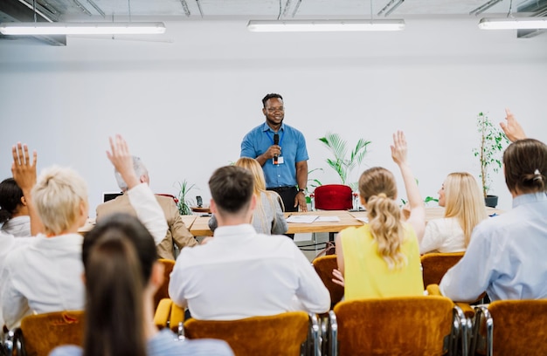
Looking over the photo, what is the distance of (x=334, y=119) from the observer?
7.72m

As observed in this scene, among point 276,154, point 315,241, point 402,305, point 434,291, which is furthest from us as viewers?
point 315,241

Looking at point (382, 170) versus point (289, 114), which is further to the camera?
point (289, 114)

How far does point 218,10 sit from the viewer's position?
7.19m

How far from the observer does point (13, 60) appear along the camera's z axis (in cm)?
743

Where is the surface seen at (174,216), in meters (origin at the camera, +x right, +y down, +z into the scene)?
(-0.67, 0.26, 3.23)

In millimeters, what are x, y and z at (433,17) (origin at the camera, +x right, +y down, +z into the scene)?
(2608, -2608, 7734)

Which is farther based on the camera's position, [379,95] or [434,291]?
[379,95]

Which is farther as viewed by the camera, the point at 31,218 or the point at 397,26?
the point at 397,26

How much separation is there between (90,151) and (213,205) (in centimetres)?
616

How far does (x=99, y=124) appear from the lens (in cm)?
754

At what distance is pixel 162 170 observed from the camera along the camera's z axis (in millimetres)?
7605

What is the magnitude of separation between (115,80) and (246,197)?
20.2 feet

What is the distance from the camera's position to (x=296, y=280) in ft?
6.25

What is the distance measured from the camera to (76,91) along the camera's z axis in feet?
24.5

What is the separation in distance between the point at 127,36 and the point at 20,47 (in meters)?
1.69

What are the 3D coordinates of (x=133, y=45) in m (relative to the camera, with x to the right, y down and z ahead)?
(-2.19, -2.06, 7.41)

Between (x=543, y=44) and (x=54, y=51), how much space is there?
793cm

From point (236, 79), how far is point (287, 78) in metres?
0.82

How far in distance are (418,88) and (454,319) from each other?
246 inches

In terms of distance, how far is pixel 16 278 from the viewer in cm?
195

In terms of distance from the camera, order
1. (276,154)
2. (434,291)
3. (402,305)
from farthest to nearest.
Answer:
(276,154)
(434,291)
(402,305)

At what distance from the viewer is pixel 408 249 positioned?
7.02ft
